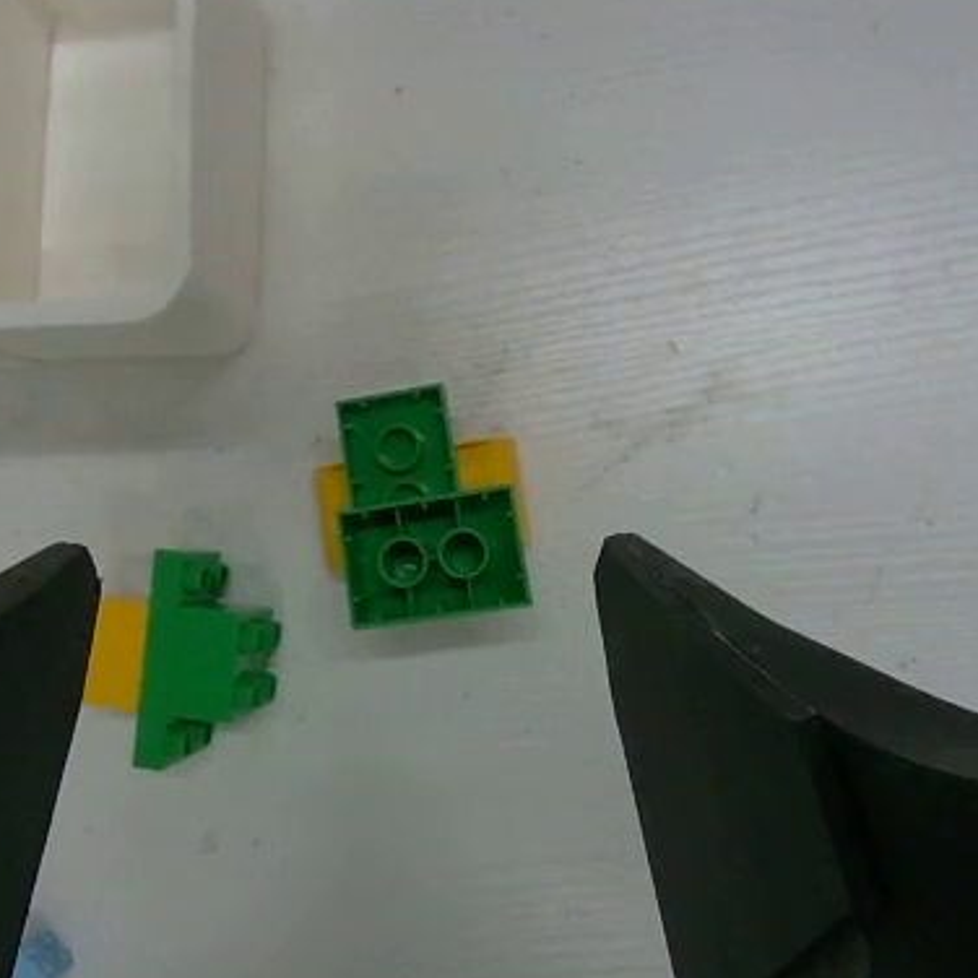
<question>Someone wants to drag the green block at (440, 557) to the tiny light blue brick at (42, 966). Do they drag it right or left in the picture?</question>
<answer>Left.</answer>
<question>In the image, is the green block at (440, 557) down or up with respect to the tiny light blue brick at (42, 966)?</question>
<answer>Up.</answer>
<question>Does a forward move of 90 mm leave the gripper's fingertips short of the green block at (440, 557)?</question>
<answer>No.</answer>
